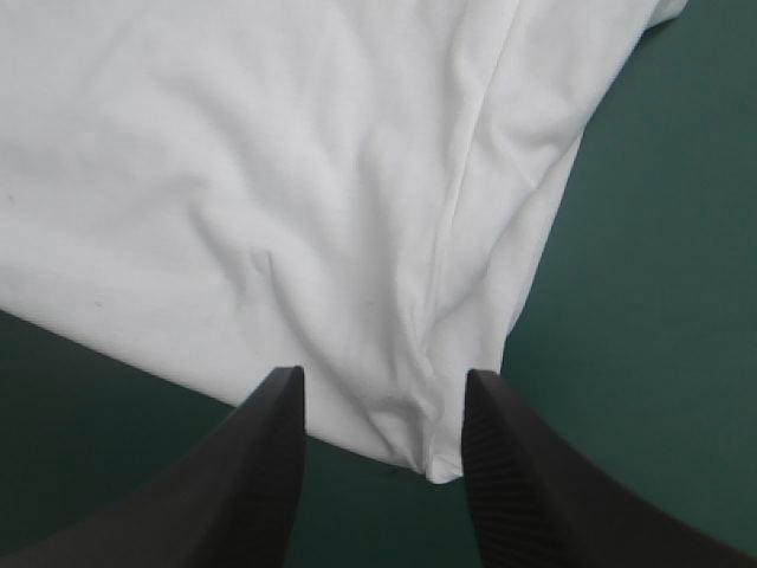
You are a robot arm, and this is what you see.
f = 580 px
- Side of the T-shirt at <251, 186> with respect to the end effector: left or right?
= left
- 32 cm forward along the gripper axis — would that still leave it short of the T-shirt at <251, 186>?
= no
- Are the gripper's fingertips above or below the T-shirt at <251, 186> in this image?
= below
